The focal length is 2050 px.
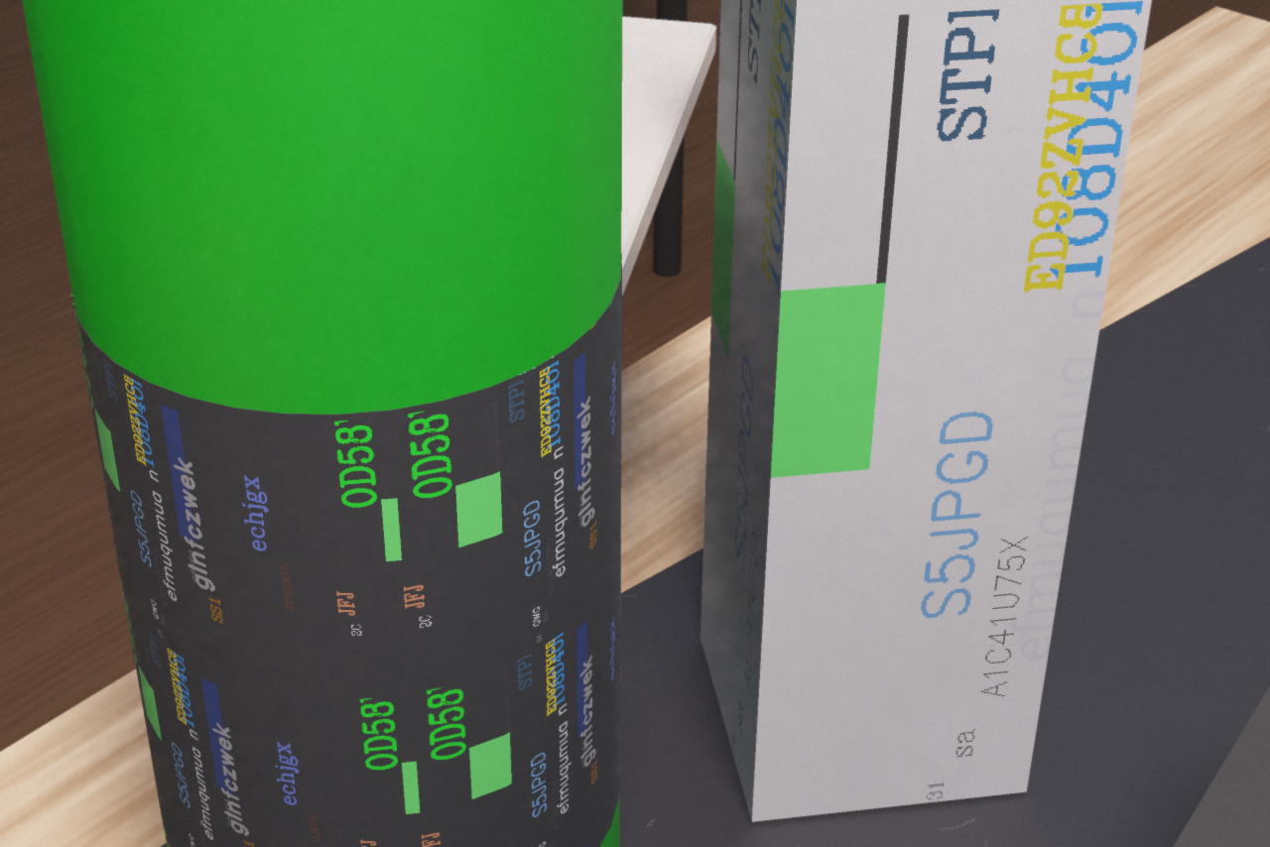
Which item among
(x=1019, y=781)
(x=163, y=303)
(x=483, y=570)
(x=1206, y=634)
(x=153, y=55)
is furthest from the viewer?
(x=1206, y=634)

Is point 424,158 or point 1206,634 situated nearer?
point 424,158

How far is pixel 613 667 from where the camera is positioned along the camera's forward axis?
0.37 m

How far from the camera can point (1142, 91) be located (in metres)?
0.75

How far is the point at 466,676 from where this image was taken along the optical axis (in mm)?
331

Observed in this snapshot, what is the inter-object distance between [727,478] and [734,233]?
5.8 centimetres

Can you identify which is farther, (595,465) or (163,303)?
(595,465)

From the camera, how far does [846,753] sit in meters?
0.44

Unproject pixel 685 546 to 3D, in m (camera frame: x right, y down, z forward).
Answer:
(0.013, 0.032, 0.526)

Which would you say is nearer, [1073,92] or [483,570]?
[483,570]

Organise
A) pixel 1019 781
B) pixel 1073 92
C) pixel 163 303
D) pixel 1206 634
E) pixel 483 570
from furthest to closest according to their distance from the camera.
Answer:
1. pixel 1206 634
2. pixel 1019 781
3. pixel 1073 92
4. pixel 483 570
5. pixel 163 303

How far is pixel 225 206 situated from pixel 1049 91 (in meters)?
0.15

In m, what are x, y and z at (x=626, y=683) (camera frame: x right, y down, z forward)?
(-0.002, 0.061, 0.481)

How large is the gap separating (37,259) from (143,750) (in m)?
1.66

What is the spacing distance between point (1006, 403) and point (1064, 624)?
126 mm

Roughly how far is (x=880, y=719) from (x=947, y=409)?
0.257 ft

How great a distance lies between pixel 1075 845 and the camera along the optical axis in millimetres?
439

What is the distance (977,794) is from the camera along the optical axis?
44.9 centimetres

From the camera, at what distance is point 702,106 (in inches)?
91.77

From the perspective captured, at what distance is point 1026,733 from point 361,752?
168 mm

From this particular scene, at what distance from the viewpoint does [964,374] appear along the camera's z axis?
0.39 meters

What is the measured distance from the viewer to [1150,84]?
75.8 cm

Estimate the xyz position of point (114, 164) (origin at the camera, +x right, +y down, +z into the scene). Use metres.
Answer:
(-0.072, -0.036, 0.283)
